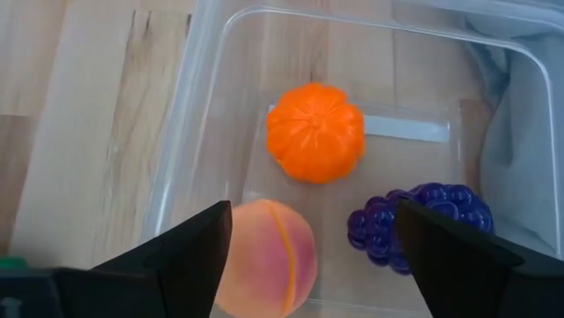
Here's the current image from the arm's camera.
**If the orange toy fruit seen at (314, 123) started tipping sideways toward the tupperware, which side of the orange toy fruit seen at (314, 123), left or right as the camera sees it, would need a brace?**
right

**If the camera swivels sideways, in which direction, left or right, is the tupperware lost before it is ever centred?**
left

